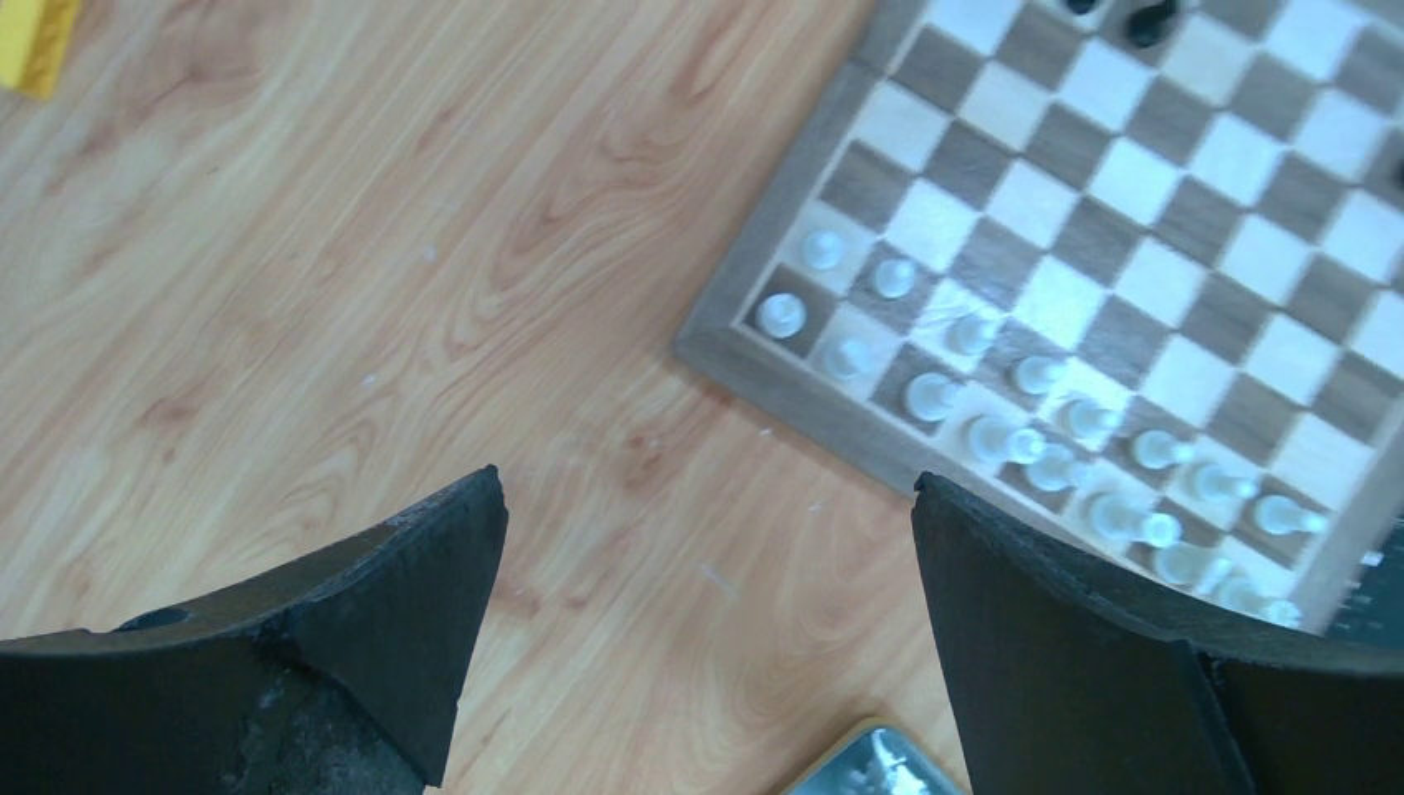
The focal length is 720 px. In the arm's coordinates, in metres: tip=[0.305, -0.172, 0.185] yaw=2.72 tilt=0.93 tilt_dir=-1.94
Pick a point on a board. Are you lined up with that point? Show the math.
Board: pixel (1138, 199)
Where the gripper would land, going straight down: (737, 459)
Gap right in the picture: about 0.165 m
Gap up in the picture: about 0.109 m
Picture right, in the arm's axes = (cos(yaw), sin(yaw)) = (cos(2.72), sin(2.72)) = (-0.912, 0.409)
Picture up, in the arm's axes = (-sin(yaw), cos(yaw)) = (-0.409, -0.912)
Move = gap right * picture right + gap up * picture up = 0.165 * (-0.912, 0.409) + 0.109 * (-0.409, -0.912) = (-0.195, -0.032) m
Goal = tip + move = (0.305, -0.172) + (-0.195, -0.032) = (0.110, -0.204) m
Length of the move = sqrt((-0.195)^2 + (-0.032)^2) = 0.198 m
Lined up (within 0.02 m)? 0.198 >= 0.02, so no
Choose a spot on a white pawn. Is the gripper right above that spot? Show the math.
White pawn: pixel (1278, 517)
Where the gripper would land, going straight down: (737, 459)
Gap right in the picture: about 0.219 m
Gap up in the picture: about -0.020 m
Picture right, in the arm's axes = (cos(yaw), sin(yaw)) = (cos(2.72), sin(2.72)) = (-0.912, 0.409)
Picture up, in the arm's axes = (-sin(yaw), cos(yaw)) = (-0.409, -0.912)
Move = gap right * picture right + gap up * picture up = 0.219 * (-0.912, 0.409) + (-0.020) * (-0.409, -0.912) = (-0.192, 0.108) m
Goal = tip + move = (0.305, -0.172) + (-0.192, 0.108) = (0.113, -0.064) m
Length of the move = sqrt((-0.192)^2 + 0.108^2) = 0.220 m
Lined up (within 0.02 m)? 0.220 >= 0.02, so no
